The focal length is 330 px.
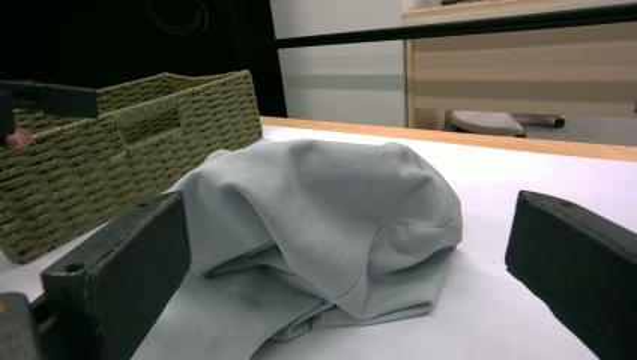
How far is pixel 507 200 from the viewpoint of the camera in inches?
12.78

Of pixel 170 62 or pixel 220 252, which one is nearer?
pixel 220 252

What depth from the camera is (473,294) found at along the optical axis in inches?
9.10

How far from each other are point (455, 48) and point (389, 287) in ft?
4.546

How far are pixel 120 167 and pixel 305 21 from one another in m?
1.486

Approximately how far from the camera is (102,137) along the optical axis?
1.244ft

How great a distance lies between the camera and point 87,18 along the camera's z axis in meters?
1.216

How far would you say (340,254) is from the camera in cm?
21.8

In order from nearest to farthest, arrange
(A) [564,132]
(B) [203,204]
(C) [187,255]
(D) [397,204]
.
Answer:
1. (C) [187,255]
2. (B) [203,204]
3. (D) [397,204]
4. (A) [564,132]

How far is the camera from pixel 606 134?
1.595 meters

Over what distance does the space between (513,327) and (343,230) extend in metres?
0.123

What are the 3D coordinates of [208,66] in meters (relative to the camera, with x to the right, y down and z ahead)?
(-0.566, -0.583, 1.678)

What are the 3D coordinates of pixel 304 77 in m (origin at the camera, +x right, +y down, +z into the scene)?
(-0.075, -0.564, 1.795)

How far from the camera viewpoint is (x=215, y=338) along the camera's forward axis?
0.223 m

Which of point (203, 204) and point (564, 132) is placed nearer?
point (203, 204)

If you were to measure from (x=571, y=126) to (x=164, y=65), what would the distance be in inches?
82.06

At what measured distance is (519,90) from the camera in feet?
4.297

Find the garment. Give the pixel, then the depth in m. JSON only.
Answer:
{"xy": [323, 218], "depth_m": 0.222}

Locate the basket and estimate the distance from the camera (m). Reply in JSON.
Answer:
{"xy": [113, 158], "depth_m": 0.393}
